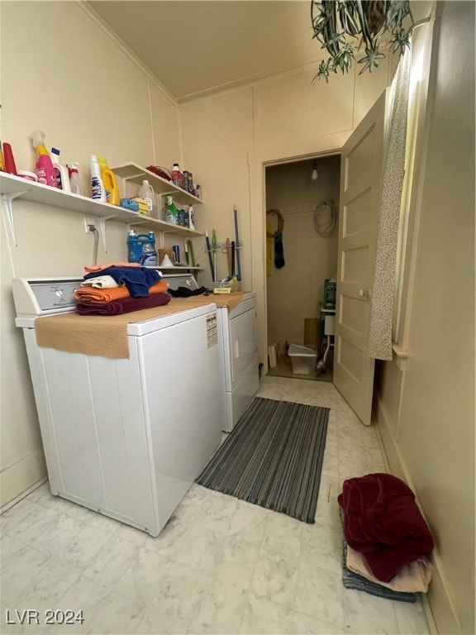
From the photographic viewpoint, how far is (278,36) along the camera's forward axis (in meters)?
1.82

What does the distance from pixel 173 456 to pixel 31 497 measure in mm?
846

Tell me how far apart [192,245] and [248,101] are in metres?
1.42

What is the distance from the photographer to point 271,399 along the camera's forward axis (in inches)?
89.5

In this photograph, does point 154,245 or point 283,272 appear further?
point 283,272

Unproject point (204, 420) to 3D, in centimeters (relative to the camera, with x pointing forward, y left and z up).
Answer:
(145, 19, -59)

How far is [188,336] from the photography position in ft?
4.16

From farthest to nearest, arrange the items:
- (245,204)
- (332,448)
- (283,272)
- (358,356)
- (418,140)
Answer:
1. (283,272)
2. (245,204)
3. (358,356)
4. (332,448)
5. (418,140)

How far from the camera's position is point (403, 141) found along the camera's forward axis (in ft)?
4.38

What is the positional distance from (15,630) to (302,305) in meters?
3.40

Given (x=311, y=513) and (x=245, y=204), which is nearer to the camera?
(x=311, y=513)

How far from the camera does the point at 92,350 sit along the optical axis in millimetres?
1005

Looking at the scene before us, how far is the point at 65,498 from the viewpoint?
1300 mm

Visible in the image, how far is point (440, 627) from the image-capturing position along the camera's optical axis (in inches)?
30.4

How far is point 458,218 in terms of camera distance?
33.4 inches

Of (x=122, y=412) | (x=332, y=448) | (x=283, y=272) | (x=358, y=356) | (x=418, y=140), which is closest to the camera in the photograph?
(x=122, y=412)

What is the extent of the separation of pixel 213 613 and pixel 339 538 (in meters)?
0.57

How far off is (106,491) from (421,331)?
5.30ft

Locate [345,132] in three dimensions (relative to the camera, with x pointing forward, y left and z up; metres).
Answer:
(2.13, -0.91, 1.57)

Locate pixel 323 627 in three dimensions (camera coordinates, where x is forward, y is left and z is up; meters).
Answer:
(0.81, -0.28, -1.00)

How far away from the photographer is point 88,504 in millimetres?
1233

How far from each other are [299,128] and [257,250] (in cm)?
110

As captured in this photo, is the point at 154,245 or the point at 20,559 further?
the point at 154,245
